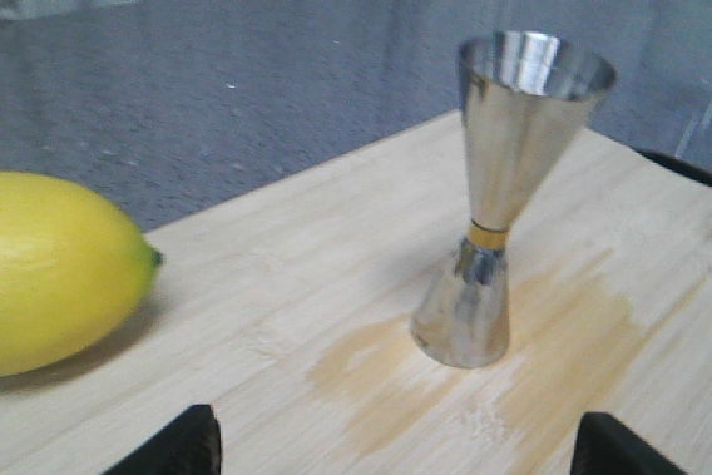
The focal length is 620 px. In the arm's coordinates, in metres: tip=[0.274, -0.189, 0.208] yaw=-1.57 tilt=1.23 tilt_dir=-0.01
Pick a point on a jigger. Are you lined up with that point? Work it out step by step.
Jigger: at (519, 119)
Spot straight below the gripper: below the picture
Error right in the picture ≈ 0.030 m
Error up in the picture ≈ 0.089 m
Picture right, in the arm's axes = (cos(yaw), sin(yaw)) = (cos(-1.57), sin(-1.57)) = (0.001, -1.000)
Picture up, in the arm's axes = (-sin(yaw), cos(yaw)) = (1.000, 0.001)
Move = error right × picture right + error up × picture up = 0.030 × (0.001, -1.000) + 0.089 × (1.000, 0.001) = (0.089, -0.030) m
New position = tip + move = (0.274, -0.189) + (0.089, -0.030) = (0.363, -0.219) m
Distance to move = √(0.089² + (-0.030)²) = 0.094 m
Lined up (within 0.02 m)? 0.094 ≥ 0.02, so no
